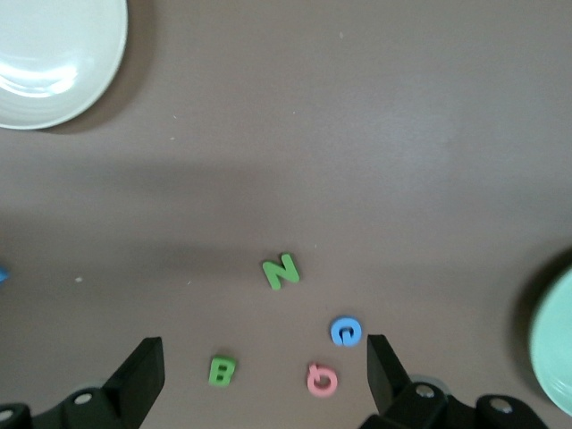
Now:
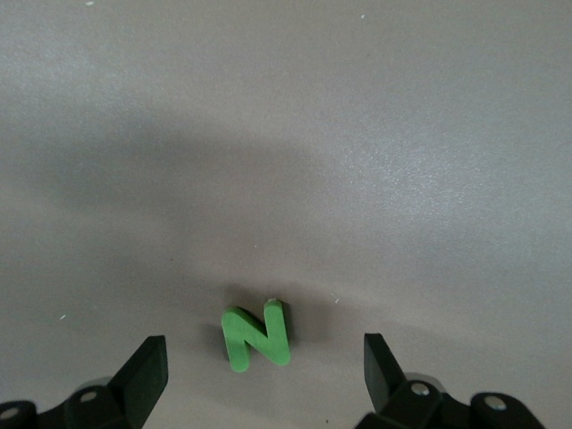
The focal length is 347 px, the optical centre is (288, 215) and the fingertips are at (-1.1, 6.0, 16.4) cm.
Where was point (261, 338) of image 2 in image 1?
[283, 271]
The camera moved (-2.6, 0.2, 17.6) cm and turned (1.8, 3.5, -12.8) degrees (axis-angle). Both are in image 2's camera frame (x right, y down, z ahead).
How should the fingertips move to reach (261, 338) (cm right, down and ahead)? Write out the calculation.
Same point in image 1: (283, 271)
Lens distortion: small
With the camera's turn undone = (283, 271) rotated by (-1.8, -3.5, 12.8) degrees = (248, 277)
Parallax in y = 277 - 338 = -61 px
Pixels from centre = 277 - 215 = 62 px
Depth = (focal length * move down - pixels from centre * move ahead) / parallax = (347 * 0.2 - 62 * 17.6) / (-61) = (69.4 - 1091.2) / (-61) = -1021.8 / (-61) = 16.8 cm
Right of the camera = (x - centre x) * depth / focal length = (261 - 288) * 16.8 / 347 = -1.3 cm
Down from the camera = (y - centre y) * depth / focal length = (338 - 215) * 16.8 / 347 = 6.0 cm
From the fingertips = (right, down, depth) - fingertips = (-1.3, 6.0, 16.8) - (-1.1, 6.0, 16.4) = (-0.2, 0.0, 0.4) cm
Between the fingers? yes
